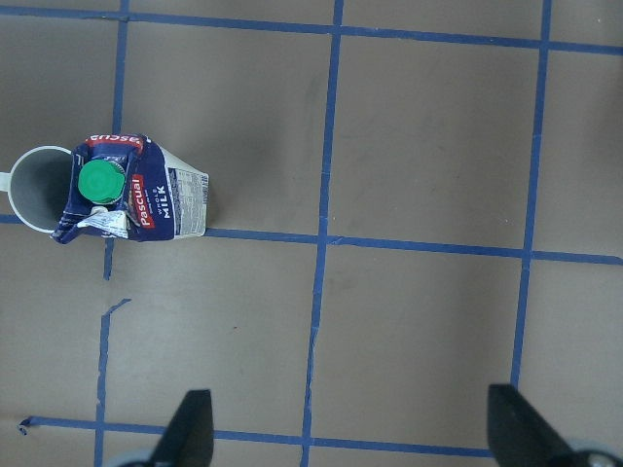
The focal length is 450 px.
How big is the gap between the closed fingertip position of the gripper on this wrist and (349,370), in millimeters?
391

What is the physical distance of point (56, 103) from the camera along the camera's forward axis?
520 mm

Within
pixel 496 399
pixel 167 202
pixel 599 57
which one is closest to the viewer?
pixel 496 399

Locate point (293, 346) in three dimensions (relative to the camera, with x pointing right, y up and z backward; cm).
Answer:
(-2.4, -13.4, -53.4)

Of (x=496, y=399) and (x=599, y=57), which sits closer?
(x=496, y=399)

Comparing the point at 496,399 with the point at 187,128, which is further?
the point at 187,128

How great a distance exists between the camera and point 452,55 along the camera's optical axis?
0.517 metres

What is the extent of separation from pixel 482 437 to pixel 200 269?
1.281 feet

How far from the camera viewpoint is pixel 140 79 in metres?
0.519

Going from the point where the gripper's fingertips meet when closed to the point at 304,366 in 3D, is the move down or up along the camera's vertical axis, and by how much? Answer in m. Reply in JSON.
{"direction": "down", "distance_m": 0.099}

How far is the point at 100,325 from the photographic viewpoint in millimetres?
533

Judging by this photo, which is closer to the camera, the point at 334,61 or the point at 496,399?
the point at 496,399

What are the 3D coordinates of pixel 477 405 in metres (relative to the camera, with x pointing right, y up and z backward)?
(0.195, -0.204, -0.537)

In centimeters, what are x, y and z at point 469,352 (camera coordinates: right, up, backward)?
(18.4, -14.1, -53.4)

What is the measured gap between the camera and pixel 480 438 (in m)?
0.539

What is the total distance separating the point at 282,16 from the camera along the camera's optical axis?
0.515 m

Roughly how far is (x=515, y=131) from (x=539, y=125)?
1.14 inches

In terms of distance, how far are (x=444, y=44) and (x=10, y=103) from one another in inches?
19.85

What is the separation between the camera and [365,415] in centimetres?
53.8

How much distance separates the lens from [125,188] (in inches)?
12.97

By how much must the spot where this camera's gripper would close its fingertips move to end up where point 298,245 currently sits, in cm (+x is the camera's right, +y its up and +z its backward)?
(-2.9, 4.4, -36.8)

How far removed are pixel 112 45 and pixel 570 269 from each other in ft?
1.939

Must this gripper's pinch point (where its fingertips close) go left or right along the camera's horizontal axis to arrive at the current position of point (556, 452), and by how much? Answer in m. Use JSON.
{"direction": "right", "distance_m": 0.047}

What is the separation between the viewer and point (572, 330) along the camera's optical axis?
1.747 ft

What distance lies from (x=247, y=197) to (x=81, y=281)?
0.719 ft

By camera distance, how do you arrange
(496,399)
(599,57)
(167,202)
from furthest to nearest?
(599,57) → (167,202) → (496,399)

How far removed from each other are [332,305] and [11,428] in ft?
1.356
